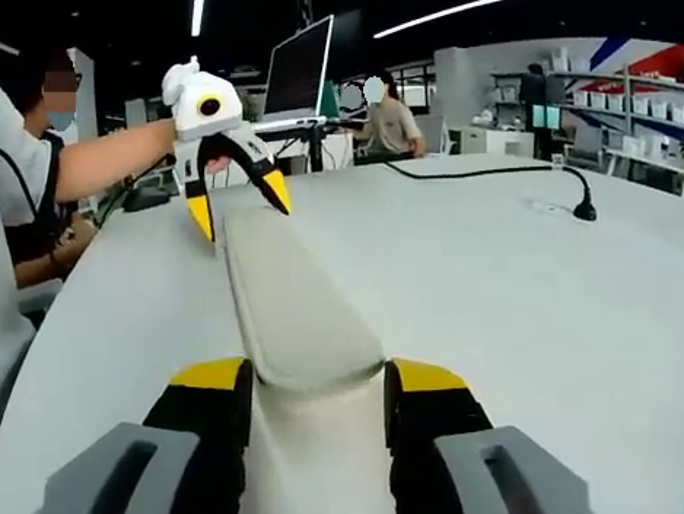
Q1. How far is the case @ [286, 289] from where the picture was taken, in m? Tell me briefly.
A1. Somewhere near 0.19 m.

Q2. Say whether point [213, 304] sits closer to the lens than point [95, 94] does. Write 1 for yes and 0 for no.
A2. 1

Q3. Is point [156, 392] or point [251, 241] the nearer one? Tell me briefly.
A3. Point [156, 392], I think.

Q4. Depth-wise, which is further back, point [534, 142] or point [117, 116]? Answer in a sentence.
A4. Point [117, 116], it's more distant.

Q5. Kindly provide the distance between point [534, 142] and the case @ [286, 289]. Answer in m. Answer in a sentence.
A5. I get 4.12 m.

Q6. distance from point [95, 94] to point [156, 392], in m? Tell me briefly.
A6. Roughly 5.86 m in a straight line.

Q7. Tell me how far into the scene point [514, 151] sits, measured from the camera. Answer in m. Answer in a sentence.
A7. Its depth is about 3.05 m.

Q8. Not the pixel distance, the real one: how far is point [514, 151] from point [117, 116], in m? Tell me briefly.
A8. Roughly 6.21 m.

